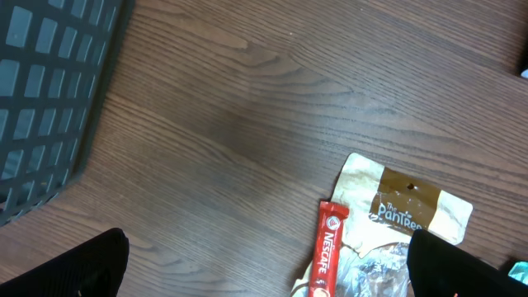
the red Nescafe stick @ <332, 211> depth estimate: 0.309 m
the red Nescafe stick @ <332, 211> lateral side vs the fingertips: right
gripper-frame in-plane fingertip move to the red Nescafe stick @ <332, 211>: 0.078 m right, 0.129 m down
